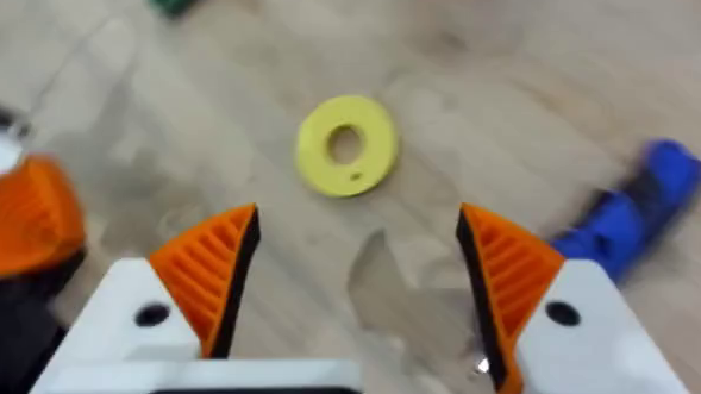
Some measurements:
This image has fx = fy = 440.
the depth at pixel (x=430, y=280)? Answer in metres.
0.375
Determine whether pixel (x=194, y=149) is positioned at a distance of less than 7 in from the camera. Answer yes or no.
No
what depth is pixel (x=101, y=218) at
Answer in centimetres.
45.1
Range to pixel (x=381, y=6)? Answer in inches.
15.7
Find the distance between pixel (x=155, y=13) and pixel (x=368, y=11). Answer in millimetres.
230
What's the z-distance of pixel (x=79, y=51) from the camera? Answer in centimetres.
47.3
